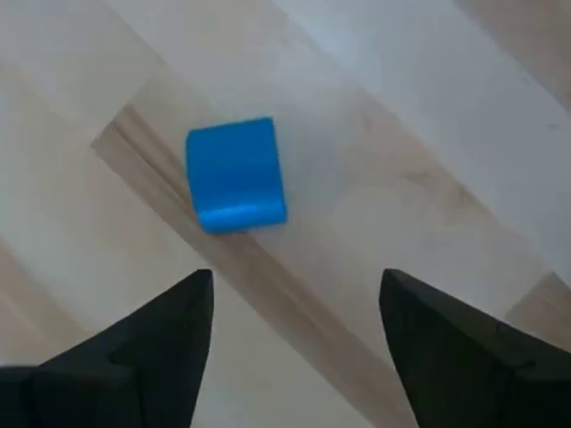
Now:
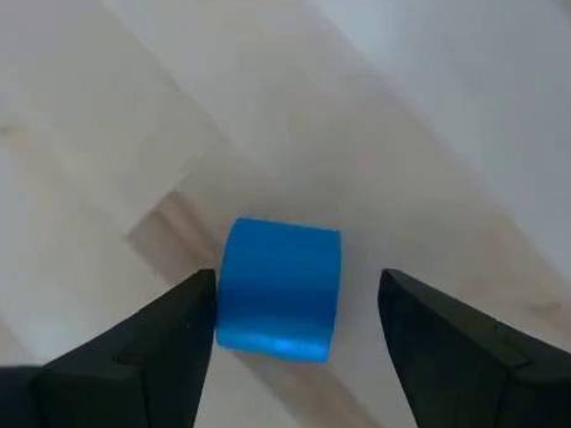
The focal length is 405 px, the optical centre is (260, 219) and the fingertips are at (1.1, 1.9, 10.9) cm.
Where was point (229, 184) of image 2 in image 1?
[170, 98]
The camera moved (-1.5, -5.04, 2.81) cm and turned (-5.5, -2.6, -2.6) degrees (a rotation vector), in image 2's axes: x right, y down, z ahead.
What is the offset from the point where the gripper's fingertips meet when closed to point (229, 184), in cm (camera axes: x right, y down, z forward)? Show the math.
In image 1: (170, 98)
Lens distortion: small
Corrected for the turn = (170, 98) rotated by (5.5, 2.6, 2.6) degrees = (193, 52)
Parallax in y = 52 - 184 = -132 px
Pixels from centre = 52 - 219 = -167 px
Depth = (focal length * move down - pixels from centre * move ahead) / parallax = (405 * (-5.04) - (-167) * 2.81) / (-132) = (-2041.2 - (-469.27)) / (-132) = -1571.93 / (-132) = 11.9 cm
Right of the camera = (x - centre x) * depth / focal length = (229 - 260) * 11.9 / 405 = -0.9 cm
Down from the camera = (y - centre y) * depth / focal length = (184 - 219) * 11.9 / 405 = -1.0 cm
From the fingertips = (right, down, depth) - fingertips = (-0.9, -1.0, 11.9) - (1.1, 1.9, 10.9) = (-2.0, -2.9, 1.0) cm
Between the fingers? no
